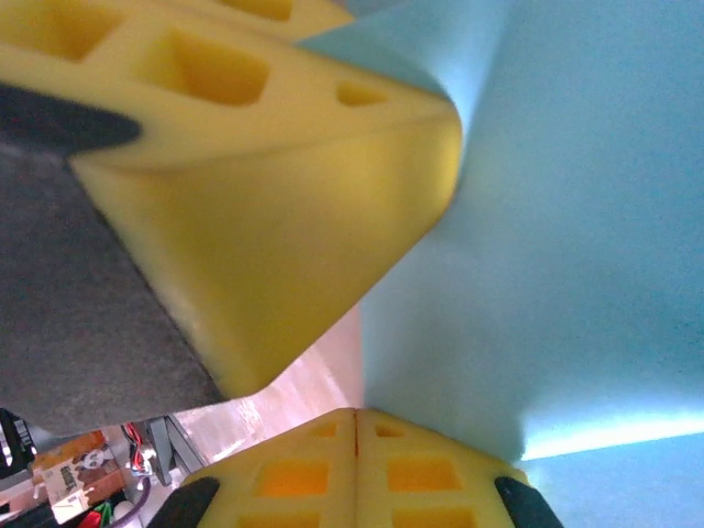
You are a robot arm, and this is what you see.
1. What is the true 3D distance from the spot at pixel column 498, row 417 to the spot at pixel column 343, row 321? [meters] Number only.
0.036
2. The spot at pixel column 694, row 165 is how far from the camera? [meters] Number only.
0.040
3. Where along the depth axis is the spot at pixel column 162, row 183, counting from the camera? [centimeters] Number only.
3.0
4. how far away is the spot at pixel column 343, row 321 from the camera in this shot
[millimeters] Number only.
91
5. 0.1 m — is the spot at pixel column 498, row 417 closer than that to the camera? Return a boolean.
true
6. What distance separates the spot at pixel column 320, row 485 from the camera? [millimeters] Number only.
68
